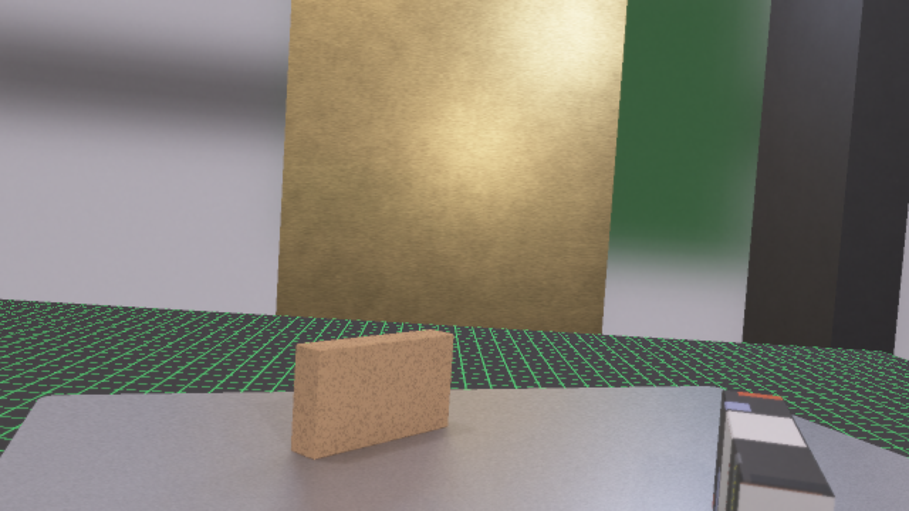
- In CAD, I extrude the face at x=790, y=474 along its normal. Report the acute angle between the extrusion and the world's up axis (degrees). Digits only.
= 0
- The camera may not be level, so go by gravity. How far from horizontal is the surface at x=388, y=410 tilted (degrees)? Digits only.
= 90
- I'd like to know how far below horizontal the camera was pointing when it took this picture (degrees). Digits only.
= 4
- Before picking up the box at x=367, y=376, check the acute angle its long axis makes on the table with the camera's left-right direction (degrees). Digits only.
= 49
